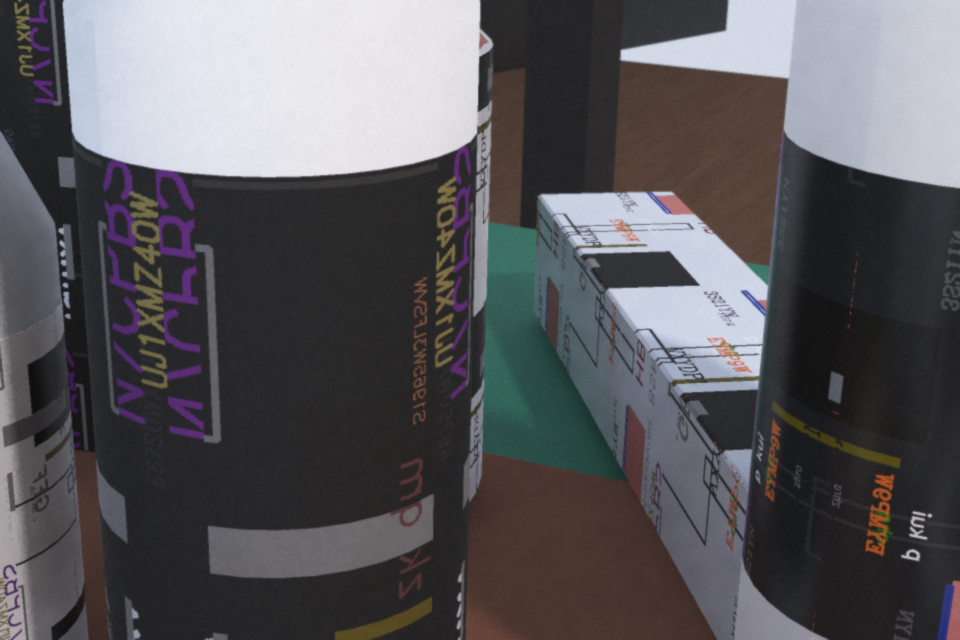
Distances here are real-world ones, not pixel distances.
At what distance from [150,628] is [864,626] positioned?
111 millimetres

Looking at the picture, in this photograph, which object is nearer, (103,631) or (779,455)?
(779,455)

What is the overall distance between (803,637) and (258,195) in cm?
11.1

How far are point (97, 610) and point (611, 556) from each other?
0.369ft

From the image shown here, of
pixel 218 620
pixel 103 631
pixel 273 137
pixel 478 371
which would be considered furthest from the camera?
pixel 478 371

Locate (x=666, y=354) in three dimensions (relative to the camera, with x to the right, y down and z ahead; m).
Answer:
(0.043, 0.008, 0.346)

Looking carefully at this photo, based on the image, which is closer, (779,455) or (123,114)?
(123,114)

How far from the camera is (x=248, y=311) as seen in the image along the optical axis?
0.210 m

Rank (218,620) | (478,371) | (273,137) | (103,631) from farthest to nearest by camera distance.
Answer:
(478,371)
(103,631)
(218,620)
(273,137)

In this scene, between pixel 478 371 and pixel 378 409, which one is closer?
pixel 378 409

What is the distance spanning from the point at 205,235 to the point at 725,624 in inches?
5.77

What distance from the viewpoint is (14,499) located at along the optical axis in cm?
25.7

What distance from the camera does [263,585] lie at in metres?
0.226

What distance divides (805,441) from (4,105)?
0.702 ft

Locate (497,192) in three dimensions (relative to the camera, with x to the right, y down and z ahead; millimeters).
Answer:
(39, -288, 3379)

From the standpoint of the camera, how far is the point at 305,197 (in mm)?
205

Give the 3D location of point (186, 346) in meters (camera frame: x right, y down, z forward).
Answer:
(-0.042, 0.004, 0.214)

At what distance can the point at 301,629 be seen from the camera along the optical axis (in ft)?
0.751

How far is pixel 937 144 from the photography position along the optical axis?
203 millimetres

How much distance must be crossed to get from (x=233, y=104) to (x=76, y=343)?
0.186 meters

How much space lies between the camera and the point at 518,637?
1.003ft

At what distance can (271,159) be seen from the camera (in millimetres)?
203

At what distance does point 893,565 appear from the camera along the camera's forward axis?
0.736 ft
